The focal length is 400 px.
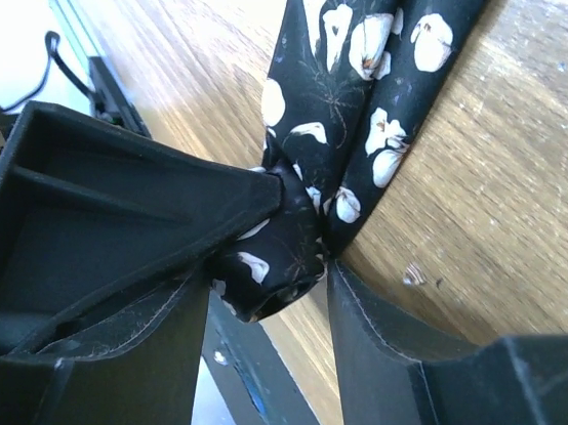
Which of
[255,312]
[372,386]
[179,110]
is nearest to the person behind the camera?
[372,386]

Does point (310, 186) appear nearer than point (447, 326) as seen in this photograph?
No

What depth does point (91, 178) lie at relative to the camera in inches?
4.84

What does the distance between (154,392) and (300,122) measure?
0.282 feet

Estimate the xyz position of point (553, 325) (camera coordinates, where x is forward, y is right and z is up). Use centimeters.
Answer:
(9.0, 6.1, -2.6)

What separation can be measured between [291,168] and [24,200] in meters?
0.08

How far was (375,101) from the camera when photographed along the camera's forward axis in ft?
0.36

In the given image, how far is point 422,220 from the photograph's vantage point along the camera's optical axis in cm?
11.3

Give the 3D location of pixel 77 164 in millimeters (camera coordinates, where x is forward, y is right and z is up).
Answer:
(124, -64, 15)

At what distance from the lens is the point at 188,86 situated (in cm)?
22.1

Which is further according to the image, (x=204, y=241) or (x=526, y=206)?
(x=204, y=241)

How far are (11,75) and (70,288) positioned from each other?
55.4 centimetres

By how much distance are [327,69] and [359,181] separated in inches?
1.35

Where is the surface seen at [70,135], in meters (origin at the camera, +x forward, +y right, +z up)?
(0.122, -0.065, 0.023)

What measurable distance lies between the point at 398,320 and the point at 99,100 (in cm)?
35.2

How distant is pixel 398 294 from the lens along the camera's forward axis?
0.419 feet

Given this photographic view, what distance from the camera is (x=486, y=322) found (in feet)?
0.34

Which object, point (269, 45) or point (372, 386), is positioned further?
point (269, 45)

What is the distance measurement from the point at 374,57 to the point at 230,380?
246 mm

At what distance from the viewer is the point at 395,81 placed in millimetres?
103

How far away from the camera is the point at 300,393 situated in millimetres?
203

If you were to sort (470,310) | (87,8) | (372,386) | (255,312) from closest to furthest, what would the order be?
(372,386) < (470,310) < (255,312) < (87,8)

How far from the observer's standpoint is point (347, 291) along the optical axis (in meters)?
0.11
